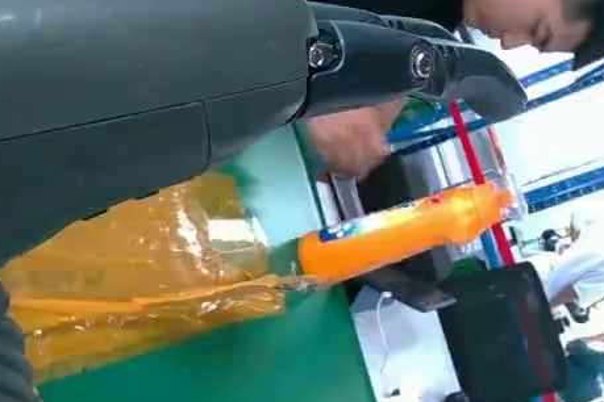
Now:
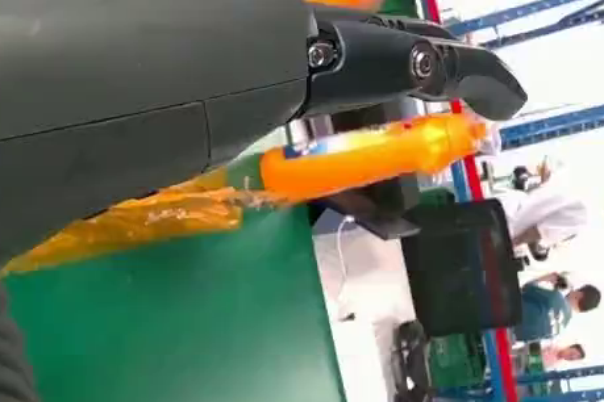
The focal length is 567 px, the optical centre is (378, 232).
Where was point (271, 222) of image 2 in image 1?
[313, 304]
